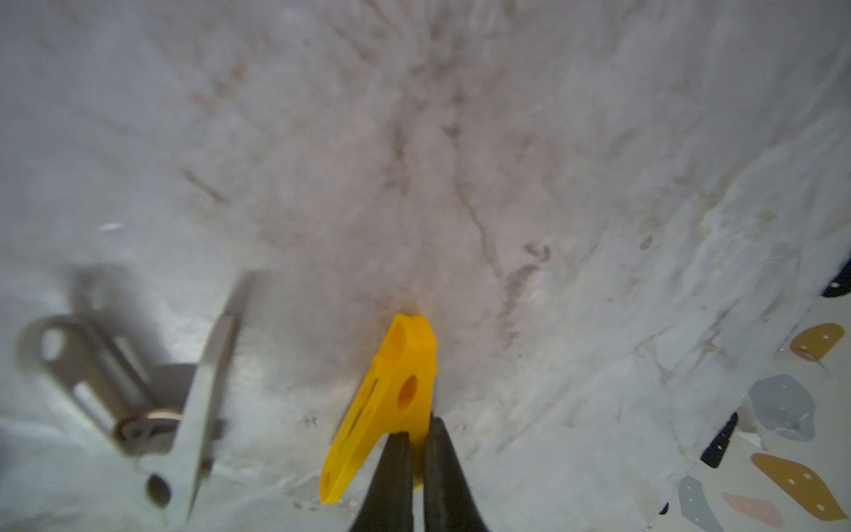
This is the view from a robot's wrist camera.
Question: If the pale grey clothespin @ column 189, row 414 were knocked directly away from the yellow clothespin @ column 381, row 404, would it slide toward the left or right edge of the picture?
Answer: Left

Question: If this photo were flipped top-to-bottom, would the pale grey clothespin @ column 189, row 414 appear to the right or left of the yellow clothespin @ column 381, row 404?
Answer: Left

